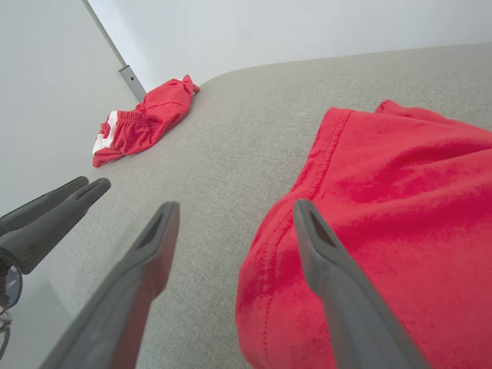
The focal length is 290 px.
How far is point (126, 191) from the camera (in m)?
0.374
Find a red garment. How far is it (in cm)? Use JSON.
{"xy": [132, 130], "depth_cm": 42.6}
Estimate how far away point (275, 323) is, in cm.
13.8
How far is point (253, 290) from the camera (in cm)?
14.6
